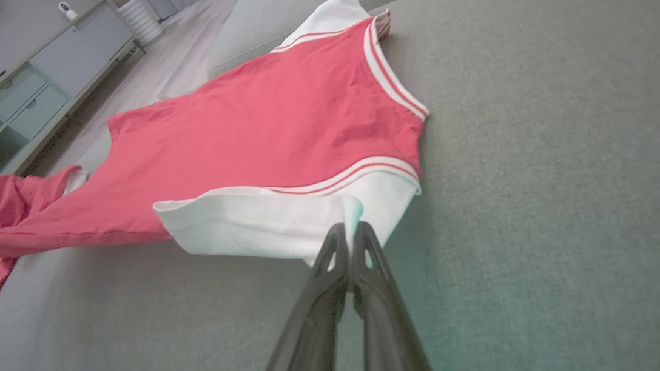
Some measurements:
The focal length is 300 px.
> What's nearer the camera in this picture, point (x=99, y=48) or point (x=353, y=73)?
Point (x=353, y=73)
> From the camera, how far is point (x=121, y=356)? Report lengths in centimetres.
23.9 cm
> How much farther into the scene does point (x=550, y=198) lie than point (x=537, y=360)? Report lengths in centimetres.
3.1 cm
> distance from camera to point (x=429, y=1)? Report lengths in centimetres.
35.0 cm
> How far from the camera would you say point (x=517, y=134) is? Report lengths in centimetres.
18.9 cm
